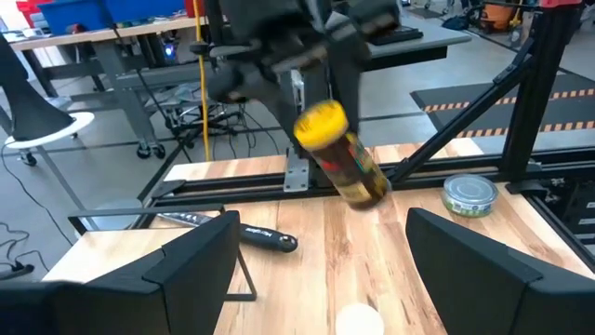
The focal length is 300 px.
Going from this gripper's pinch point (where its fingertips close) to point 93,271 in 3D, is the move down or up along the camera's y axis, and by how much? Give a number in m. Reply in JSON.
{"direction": "down", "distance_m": 0.093}

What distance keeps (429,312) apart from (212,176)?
556 millimetres

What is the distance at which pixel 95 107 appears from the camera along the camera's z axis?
3074 millimetres

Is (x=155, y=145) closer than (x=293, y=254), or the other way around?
(x=293, y=254)

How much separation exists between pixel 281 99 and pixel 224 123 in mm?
2563

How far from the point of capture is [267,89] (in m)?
0.281

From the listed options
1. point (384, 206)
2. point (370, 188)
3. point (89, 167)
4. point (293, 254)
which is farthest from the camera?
point (89, 167)

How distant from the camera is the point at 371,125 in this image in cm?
247.3

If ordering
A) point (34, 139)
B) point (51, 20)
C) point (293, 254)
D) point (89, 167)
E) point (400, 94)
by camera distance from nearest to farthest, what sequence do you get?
point (293, 254) → point (34, 139) → point (51, 20) → point (89, 167) → point (400, 94)

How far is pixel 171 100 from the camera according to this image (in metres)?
2.306

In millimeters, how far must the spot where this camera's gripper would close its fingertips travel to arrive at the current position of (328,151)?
158

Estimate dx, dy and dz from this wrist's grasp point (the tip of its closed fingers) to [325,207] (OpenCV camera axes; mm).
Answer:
(42, 53, 495)

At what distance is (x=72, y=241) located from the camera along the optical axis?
68.89 inches

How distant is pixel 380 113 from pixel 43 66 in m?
3.204

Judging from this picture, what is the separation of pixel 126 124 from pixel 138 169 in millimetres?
1230

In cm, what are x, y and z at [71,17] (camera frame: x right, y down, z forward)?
(-161.7, -108.5, 210.7)

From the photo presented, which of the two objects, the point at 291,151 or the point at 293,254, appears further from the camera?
the point at 291,151

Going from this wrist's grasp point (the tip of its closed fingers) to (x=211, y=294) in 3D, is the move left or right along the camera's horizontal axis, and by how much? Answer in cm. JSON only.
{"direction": "left", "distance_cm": 3.3}

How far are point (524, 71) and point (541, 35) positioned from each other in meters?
0.053

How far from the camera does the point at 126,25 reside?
227.0cm

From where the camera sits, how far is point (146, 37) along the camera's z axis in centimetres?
234.3

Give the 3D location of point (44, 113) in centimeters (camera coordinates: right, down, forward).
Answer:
(-127.3, -28.3, 148.3)

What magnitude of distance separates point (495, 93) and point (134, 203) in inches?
83.00

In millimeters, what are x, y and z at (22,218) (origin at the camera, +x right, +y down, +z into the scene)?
(-1879, 321, 2022)

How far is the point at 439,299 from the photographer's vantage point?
87 mm

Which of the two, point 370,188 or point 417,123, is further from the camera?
point 417,123

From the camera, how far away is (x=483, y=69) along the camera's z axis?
3.217 meters
